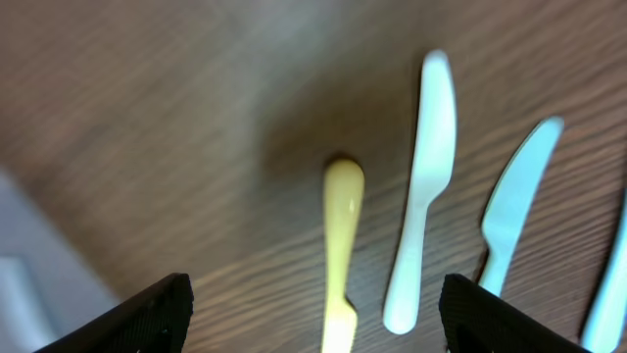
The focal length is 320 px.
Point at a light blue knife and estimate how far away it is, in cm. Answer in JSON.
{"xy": [507, 209], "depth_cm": 18.4}
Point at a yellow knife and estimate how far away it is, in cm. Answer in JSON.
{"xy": [345, 175], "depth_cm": 17.9}
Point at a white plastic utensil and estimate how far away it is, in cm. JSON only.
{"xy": [434, 152], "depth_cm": 17.5}
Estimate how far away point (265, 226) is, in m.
0.195
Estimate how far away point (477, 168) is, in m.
0.179
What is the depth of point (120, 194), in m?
0.192
